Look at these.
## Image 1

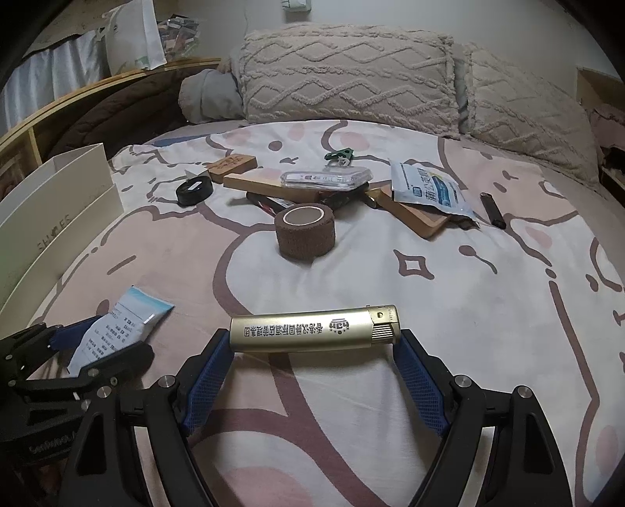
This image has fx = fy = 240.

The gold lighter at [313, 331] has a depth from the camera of 0.105 m.
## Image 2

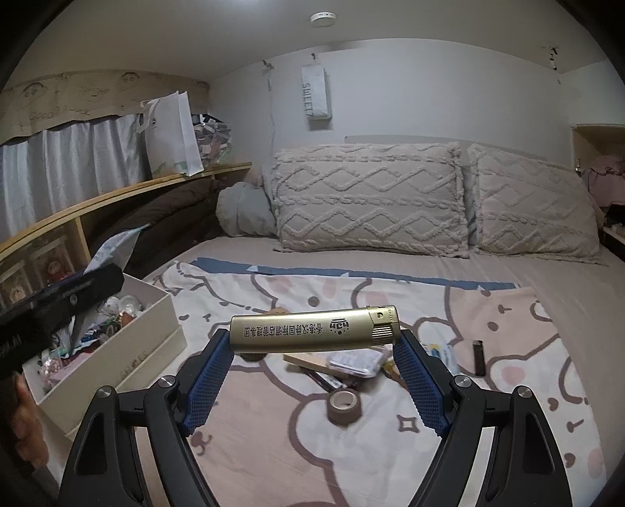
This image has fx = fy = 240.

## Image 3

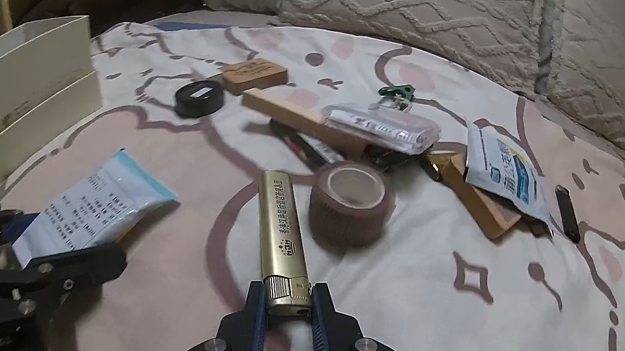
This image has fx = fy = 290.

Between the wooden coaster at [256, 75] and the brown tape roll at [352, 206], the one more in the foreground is the brown tape roll.
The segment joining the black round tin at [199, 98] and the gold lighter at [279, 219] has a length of 0.161 m.
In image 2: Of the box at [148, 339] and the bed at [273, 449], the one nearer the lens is the bed.
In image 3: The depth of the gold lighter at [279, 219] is 0.138 m.
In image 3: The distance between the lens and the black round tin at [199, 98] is 0.232 m.
